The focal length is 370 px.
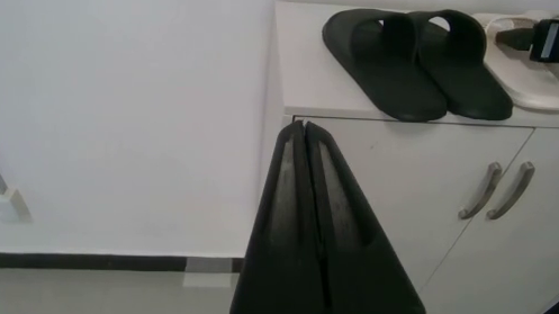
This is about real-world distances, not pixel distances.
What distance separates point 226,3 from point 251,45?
8.0cm

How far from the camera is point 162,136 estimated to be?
743 mm

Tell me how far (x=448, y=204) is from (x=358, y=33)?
0.249 meters

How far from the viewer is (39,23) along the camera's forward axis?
581mm

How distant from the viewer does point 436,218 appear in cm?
49.5

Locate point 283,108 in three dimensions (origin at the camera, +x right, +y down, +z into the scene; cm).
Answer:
(0.3, -4.6, 34.3)

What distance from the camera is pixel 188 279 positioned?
103.8cm

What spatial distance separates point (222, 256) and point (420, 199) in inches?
27.70

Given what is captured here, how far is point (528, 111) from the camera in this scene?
0.397 m

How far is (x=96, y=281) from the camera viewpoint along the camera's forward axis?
39.43 inches

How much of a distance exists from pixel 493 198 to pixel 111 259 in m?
0.934

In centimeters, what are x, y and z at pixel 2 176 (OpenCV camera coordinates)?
(-61.7, 4.3, 78.2)

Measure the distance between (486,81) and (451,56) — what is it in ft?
0.184

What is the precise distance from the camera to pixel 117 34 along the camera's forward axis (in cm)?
60.3

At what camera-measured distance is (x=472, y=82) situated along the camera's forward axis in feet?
1.313

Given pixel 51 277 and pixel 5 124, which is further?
pixel 51 277

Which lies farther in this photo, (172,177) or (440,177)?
(172,177)

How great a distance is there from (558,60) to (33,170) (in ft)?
3.108

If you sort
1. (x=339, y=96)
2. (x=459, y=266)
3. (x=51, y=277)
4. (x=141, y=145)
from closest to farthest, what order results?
(x=339, y=96) → (x=459, y=266) → (x=141, y=145) → (x=51, y=277)

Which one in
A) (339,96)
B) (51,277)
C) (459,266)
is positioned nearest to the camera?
(339,96)

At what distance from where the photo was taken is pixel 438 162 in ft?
1.374

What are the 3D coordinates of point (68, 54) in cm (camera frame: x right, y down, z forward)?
(-37.2, -18.0, 61.8)
